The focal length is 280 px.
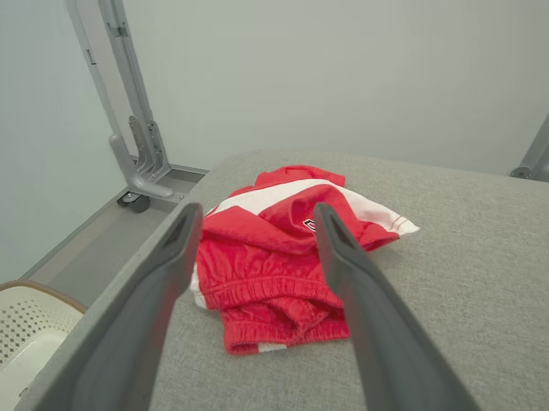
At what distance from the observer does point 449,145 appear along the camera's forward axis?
0.621 meters

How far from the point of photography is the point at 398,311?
0.071 m

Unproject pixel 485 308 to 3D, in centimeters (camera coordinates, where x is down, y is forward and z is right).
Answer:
(7.4, 20.9, 15.1)

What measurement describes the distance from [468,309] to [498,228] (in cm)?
10.8

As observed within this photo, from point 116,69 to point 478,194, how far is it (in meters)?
0.758

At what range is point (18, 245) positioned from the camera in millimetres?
501

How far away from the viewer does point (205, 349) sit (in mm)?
191

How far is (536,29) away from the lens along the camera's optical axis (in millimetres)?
457

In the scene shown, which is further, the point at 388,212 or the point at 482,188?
the point at 482,188

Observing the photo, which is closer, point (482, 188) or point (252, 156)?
point (482, 188)

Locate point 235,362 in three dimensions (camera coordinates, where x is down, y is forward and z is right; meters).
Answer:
(0.104, 0.184, -0.025)

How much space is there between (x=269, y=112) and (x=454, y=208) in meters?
0.466

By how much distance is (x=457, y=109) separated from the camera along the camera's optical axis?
0.573m

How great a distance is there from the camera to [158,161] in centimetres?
80.8

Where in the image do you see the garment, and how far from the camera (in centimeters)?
[273, 268], 20.6 centimeters

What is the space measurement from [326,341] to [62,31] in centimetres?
69.8

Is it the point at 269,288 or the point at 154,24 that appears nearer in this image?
the point at 269,288

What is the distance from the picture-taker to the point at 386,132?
631 millimetres
